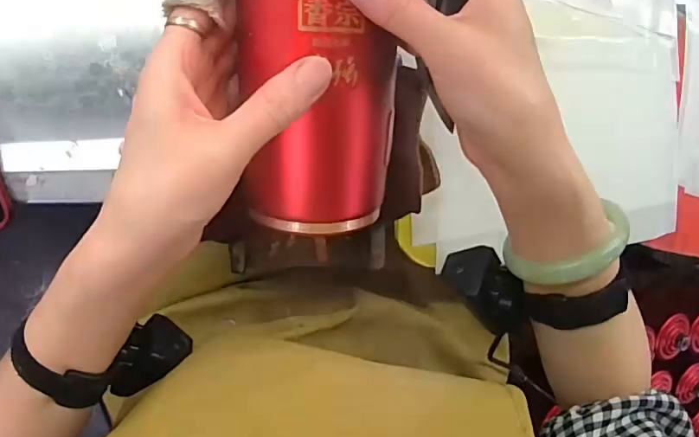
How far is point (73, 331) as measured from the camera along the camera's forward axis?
0.786 ft

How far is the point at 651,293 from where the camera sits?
3.104 feet

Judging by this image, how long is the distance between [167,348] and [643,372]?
1.024 feet

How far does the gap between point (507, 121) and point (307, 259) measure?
0.623 ft

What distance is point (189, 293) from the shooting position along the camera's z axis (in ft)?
1.479

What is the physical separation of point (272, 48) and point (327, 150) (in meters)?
0.058

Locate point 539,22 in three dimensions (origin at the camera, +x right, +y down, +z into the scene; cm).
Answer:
(15.2, -14.7, 37.7)

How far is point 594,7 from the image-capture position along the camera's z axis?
38.3 centimetres

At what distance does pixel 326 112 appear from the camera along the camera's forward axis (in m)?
0.258

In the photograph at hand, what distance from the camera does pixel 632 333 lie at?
0.296m

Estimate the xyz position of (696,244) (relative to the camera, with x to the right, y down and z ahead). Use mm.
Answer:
(354, 35, 455)

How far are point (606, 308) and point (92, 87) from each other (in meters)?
0.355

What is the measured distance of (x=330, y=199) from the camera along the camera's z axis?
0.279 m

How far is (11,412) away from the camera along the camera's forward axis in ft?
0.849

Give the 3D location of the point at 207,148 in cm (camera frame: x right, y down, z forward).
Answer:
(-5.9, -2.9, 21.6)

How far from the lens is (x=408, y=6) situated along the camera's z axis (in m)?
0.212
